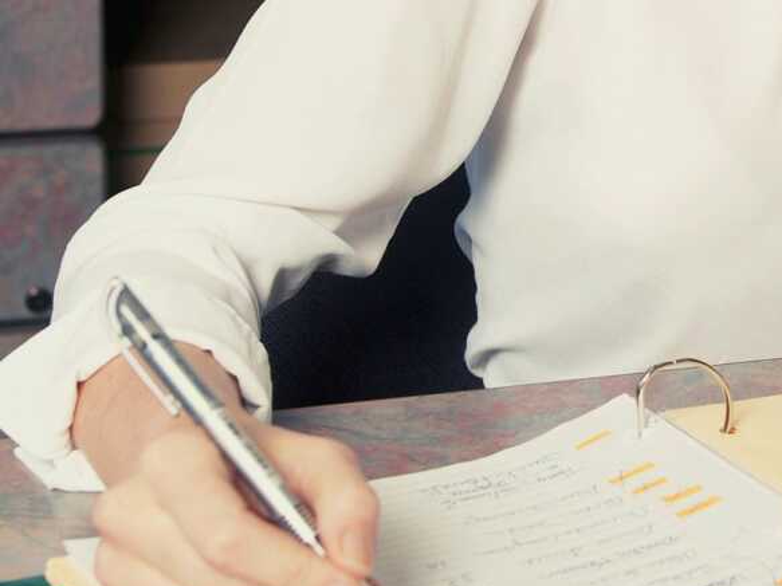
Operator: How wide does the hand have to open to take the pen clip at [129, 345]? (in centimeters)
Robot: About 0.4 cm.
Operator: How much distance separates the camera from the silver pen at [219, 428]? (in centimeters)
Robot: About 72.2 cm.
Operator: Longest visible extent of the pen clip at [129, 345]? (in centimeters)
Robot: About 4.2 cm.
